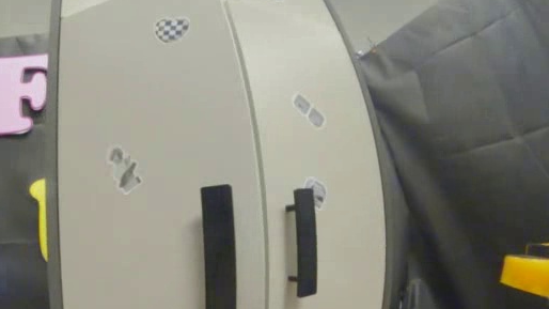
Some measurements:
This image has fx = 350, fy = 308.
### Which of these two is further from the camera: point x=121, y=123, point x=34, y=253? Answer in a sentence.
Checking point x=121, y=123 against point x=34, y=253, the farther from the camera turns out to be point x=34, y=253.

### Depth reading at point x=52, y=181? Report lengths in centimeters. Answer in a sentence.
Point x=52, y=181 sits 9.9 centimetres from the camera.

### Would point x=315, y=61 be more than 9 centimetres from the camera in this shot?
Yes.

